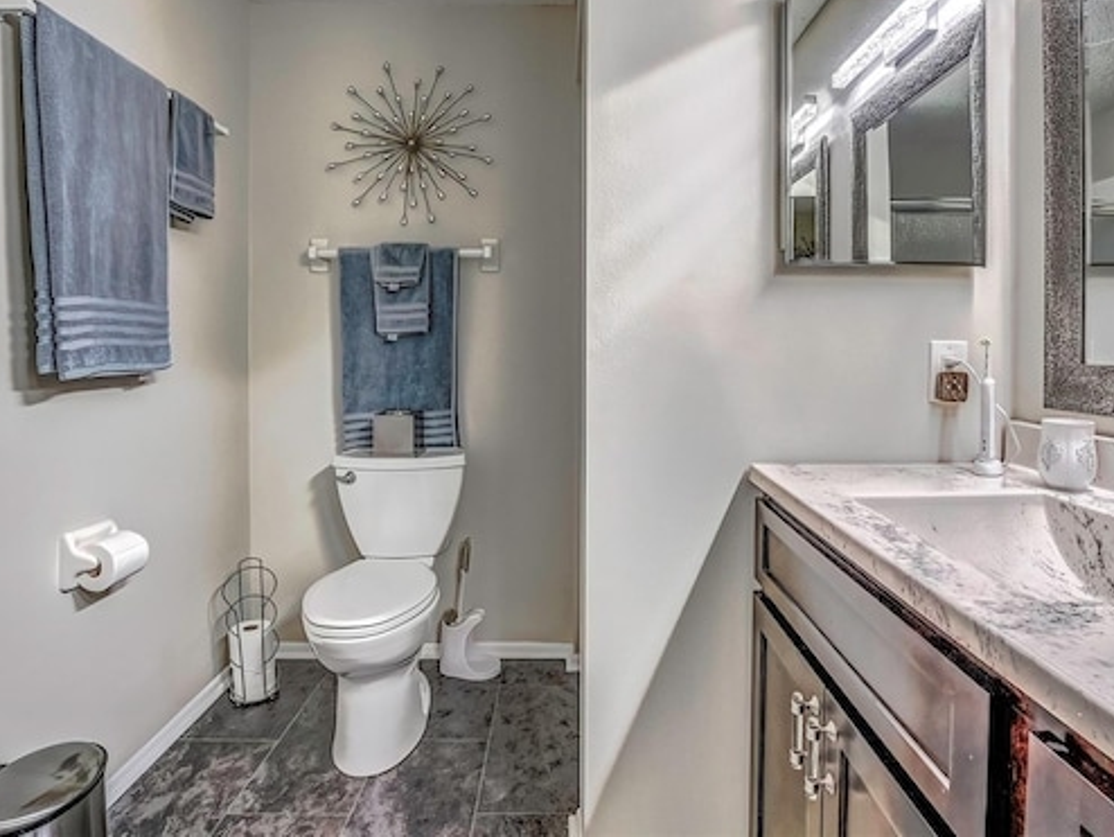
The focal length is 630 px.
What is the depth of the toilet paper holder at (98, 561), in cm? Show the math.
Edge pixels: (58, 556), (149, 556)
True span: about 20.8 cm
Apparent span = 149 - 58 = 91 px
Depth = focal length * true span / apparent span = 630 * 20.8 / 91 = 144.0 cm
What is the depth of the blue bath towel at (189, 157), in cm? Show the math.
Edge pixels: (190, 99), (190, 223)
True span: about 36.6 cm
Apparent span = 223 - 99 = 124 px
Depth = focal length * true span / apparent span = 630 * 36.6 / 124 = 186.0 cm
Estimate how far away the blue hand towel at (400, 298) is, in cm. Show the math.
Edge pixels: (399, 243), (402, 338)
True span: about 33.0 cm
Apparent span = sqrt((402 - 399)^2 + (338 - 243)^2) = 95 px
Depth = focal length * true span / apparent span = 630 * 33.0 / 95 = 218.8 cm
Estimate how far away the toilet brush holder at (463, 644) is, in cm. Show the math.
Edge pixels: (474, 609), (474, 682)
True span: about 25.3 cm
Apparent span = 682 - 609 = 73 px
Depth = focal length * true span / apparent span = 630 * 25.3 / 73 = 218.3 cm
